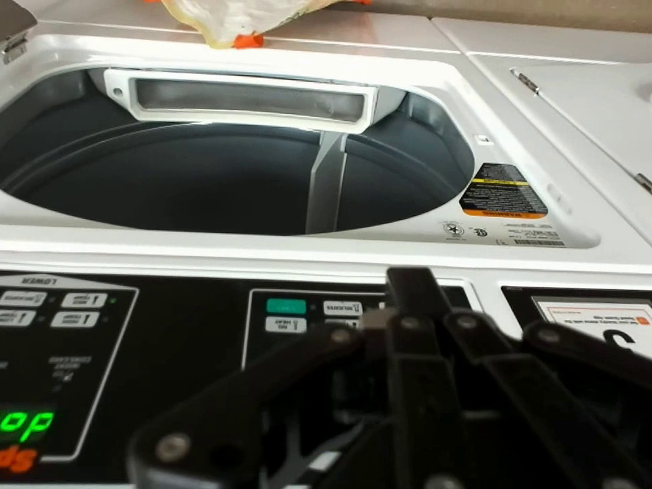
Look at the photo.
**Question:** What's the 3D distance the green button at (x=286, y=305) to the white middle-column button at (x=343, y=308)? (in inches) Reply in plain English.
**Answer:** The actual distance between the green button at (x=286, y=305) and the white middle-column button at (x=343, y=308) is close to 1.4 inches.

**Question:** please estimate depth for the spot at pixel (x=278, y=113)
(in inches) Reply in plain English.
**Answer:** The spot at pixel (x=278, y=113) is at a depth of 31.7 inches.

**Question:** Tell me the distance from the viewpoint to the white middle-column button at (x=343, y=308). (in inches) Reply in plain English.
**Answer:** From where the picture was taken, the white middle-column button at (x=343, y=308) is about 12.0 inches away.

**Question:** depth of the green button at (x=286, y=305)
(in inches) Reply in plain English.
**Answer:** The distance from the camera to the green button at (x=286, y=305) is 11.9 inches.

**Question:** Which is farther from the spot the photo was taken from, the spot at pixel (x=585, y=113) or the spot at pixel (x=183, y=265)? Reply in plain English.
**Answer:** As for the spot at pixel (x=585, y=113) and the spot at pixel (x=183, y=265), the farther away is the spot at pixel (x=585, y=113).

